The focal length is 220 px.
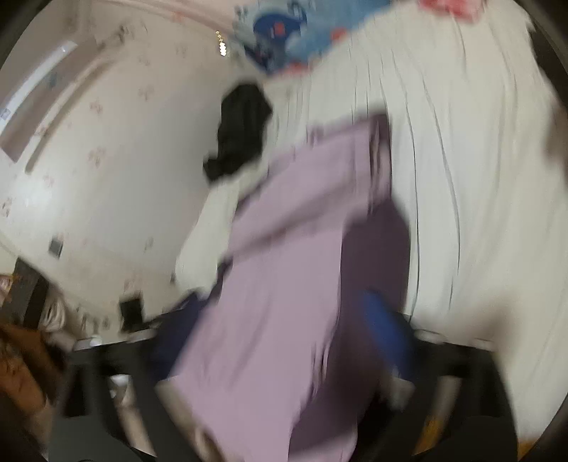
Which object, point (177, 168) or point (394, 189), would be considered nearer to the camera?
point (394, 189)

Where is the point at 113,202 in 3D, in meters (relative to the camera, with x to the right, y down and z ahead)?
(-0.909, -0.160, 0.912)

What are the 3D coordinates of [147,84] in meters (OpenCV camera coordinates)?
(-0.918, -1.008, 1.026)

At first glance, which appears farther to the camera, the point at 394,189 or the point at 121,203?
the point at 121,203

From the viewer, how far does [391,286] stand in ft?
0.792

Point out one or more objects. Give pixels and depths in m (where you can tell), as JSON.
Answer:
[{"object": "blue whale-print curtain", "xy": [284, 32]}, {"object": "black garment", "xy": [238, 141], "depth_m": 0.885}]

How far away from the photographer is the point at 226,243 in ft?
2.483

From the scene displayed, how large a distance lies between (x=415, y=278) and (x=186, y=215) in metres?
1.151

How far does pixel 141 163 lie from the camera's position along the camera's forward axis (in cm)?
101.5

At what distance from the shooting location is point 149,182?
1037 millimetres

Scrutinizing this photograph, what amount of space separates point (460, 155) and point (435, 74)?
235mm

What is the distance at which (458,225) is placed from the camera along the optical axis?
0.663 ft

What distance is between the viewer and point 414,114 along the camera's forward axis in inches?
12.30

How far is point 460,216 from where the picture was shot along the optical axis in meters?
0.203

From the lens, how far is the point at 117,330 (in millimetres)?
832

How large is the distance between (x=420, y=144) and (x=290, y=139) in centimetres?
60.5

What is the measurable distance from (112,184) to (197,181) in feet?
1.713

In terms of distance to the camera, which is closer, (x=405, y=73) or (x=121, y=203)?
(x=405, y=73)
